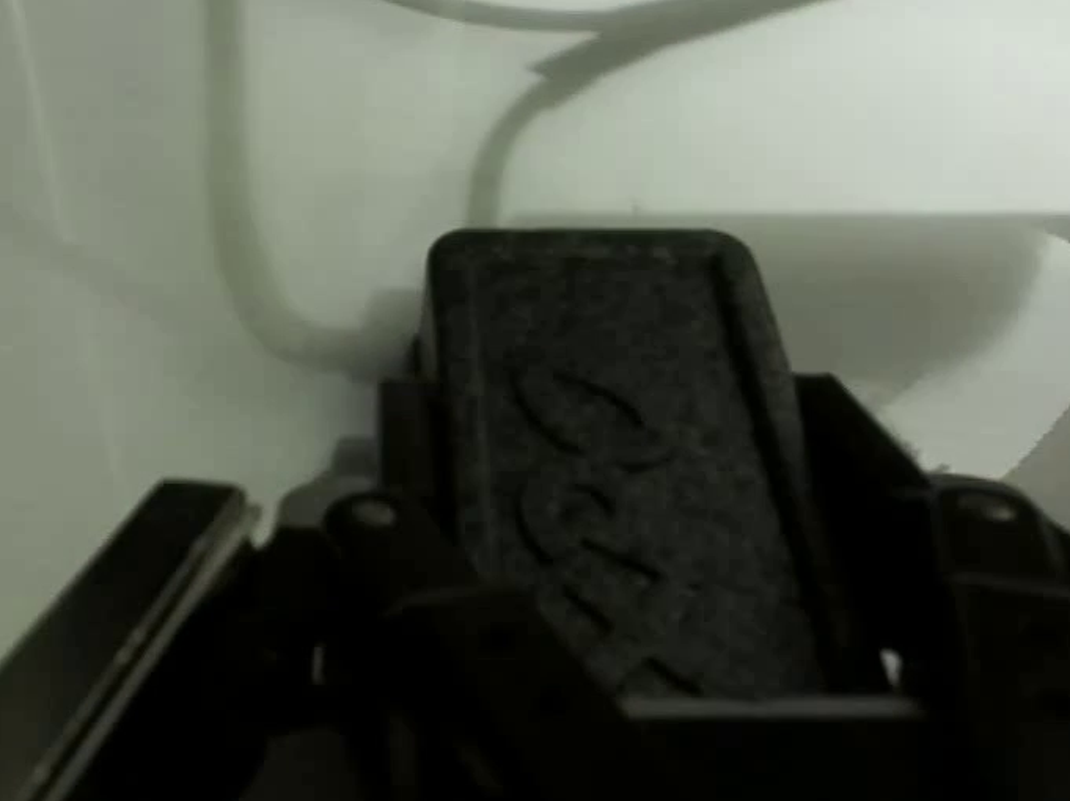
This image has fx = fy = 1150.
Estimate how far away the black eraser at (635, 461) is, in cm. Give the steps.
Physical size ≈ 4.5 cm
Opposite edges: (446, 479), (801, 447)
Apparent size = √((801 − 446)² + (479 − 447)²) = 356 px
Distance = focal length × physical size / apparent size = 1150 × 4.5 / 356 = 14.5 cm
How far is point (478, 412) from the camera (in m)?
0.147
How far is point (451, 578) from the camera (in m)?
0.108
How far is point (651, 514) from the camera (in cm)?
13.8
